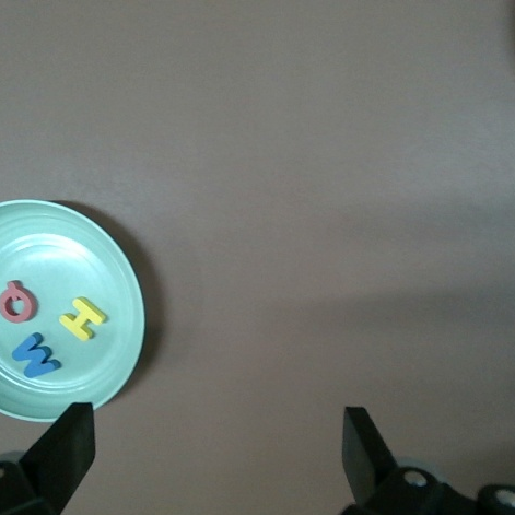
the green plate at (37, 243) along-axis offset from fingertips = 0.224 meters
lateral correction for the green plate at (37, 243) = Left
